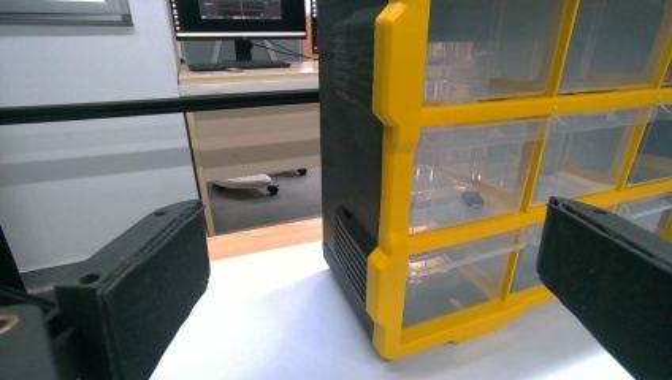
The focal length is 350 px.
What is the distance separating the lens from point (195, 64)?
142.8cm

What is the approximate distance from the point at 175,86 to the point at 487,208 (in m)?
1.205

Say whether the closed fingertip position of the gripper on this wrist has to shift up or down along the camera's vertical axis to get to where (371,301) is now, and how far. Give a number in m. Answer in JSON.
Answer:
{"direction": "down", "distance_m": 0.076}

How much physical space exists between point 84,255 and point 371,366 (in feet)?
4.670

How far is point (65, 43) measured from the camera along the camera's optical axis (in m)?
1.040

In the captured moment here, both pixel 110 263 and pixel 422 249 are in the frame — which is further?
pixel 422 249

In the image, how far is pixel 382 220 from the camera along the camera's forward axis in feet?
0.775

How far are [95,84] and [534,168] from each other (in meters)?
1.294

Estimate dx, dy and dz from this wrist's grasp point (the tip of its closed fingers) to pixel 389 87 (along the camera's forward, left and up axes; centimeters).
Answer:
(7.6, -1.9, 6.4)

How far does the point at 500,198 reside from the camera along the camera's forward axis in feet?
0.907

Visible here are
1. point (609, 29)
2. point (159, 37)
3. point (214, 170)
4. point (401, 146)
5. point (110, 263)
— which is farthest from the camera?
point (214, 170)

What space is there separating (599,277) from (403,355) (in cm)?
24.1

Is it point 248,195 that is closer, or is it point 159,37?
point 159,37

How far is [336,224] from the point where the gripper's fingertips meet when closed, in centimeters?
20.8

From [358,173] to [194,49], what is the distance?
5.189 feet

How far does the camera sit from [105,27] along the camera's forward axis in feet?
3.471

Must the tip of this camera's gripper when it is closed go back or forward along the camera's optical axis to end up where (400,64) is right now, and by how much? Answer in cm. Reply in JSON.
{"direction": "forward", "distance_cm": 7.4}

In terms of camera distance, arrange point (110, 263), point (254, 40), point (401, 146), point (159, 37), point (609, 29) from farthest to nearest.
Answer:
1. point (254, 40)
2. point (159, 37)
3. point (609, 29)
4. point (401, 146)
5. point (110, 263)

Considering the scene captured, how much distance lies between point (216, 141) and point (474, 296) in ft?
4.016

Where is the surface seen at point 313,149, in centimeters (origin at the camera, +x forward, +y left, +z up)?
(152.3, 10.5, 18.0)

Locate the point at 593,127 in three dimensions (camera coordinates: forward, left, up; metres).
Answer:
(0.268, -0.202, 0.049)

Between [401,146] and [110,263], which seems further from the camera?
[401,146]

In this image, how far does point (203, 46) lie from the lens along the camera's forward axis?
157.4 cm

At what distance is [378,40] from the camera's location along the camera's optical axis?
18.8 cm

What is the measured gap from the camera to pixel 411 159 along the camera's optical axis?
0.216 metres

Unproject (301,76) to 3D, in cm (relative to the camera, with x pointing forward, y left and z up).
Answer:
(134.7, 13.6, 44.5)

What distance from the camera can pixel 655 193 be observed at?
0.349m
